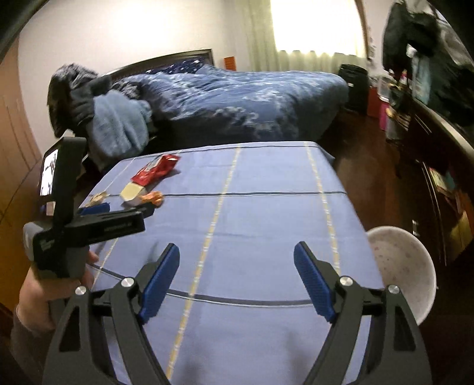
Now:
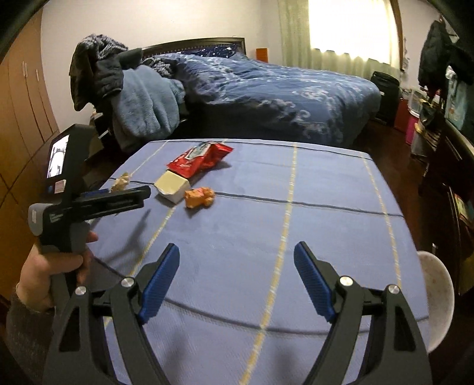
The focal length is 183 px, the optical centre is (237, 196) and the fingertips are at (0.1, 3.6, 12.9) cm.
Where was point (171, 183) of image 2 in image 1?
[131, 192]
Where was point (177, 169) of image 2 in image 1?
[138, 180]
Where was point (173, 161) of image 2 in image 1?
[136, 175]
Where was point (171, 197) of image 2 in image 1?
[131, 202]
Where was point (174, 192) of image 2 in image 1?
[133, 198]
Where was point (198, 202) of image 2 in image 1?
[150, 203]
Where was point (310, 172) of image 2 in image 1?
[248, 166]
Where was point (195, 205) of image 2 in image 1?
[149, 206]
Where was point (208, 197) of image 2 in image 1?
[158, 198]
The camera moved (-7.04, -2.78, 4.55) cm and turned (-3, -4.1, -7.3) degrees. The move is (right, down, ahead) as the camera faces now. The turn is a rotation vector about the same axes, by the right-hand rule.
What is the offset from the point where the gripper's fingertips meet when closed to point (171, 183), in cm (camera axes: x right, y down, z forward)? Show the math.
In image 1: (131, 192)
Lens distortion: too large to triangulate
Estimated depth ≈ 26.5 cm
Right of the camera ≈ -10.0 cm
Down from the camera ≈ -2.0 cm
Offset = (right, down, depth) - fingertips = (-10.0, -2.0, 26.5) - (0.1, 3.6, 12.9) = (-10.1, -5.6, 13.6) cm
Is that point where the fingertips would close? no
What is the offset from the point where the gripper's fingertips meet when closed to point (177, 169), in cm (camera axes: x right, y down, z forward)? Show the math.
In image 1: (138, 180)
Lens distortion: too large to triangulate
Estimated depth ≈ 30.9 cm
Right of the camera ≈ -10.6 cm
Down from the camera ≈ -4.9 cm
Offset = (right, down, depth) - fingertips = (-10.6, -4.9, 30.9) - (0.1, 3.6, 12.9) = (-10.7, -8.5, 18.0) cm
Is that point where the fingertips would close? no
